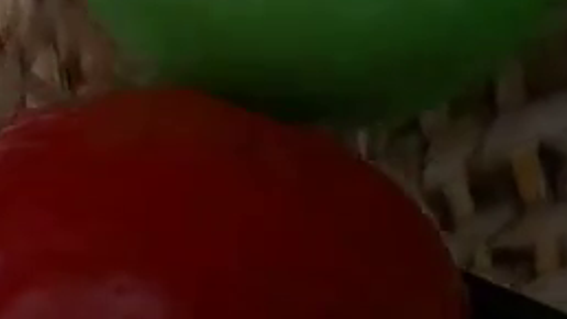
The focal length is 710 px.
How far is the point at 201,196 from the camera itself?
73mm

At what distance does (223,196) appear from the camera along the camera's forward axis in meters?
0.074

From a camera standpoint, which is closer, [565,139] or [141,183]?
[141,183]

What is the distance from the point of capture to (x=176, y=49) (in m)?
0.104

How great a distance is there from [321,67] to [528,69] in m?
0.072

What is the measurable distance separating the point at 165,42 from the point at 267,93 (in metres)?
0.016

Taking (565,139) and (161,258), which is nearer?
(161,258)

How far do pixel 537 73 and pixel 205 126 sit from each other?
9.9cm

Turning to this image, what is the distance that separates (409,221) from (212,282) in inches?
1.14

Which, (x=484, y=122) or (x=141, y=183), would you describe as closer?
(x=141, y=183)

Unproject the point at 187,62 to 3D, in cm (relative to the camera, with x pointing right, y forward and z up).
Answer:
(-1.4, 10.4, 1.4)

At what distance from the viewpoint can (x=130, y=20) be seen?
0.104 meters

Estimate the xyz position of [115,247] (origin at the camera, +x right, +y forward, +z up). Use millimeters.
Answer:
(-16, 68, -9)

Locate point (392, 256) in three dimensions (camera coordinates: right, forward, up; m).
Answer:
(0.011, 0.082, -0.011)

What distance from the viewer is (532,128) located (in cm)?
16.1

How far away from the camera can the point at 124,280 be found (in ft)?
0.219

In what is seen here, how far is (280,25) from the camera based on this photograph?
0.099 m

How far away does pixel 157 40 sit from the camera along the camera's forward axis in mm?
104

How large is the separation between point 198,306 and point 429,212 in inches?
4.24

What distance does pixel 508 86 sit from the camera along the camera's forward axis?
16.0 centimetres
